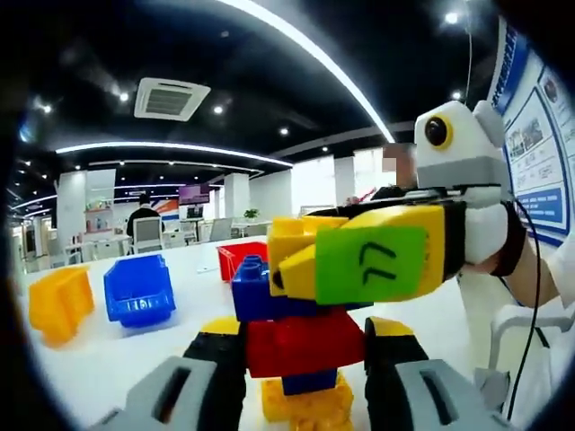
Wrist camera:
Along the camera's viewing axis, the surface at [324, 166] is 4.967 meters out.
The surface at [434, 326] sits 0.176 meters from the camera.
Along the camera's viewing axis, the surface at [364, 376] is 0.127 meters out.
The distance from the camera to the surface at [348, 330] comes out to 0.080 meters.
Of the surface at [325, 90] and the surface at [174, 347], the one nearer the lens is the surface at [174, 347].
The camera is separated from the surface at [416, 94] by 2.027 meters.
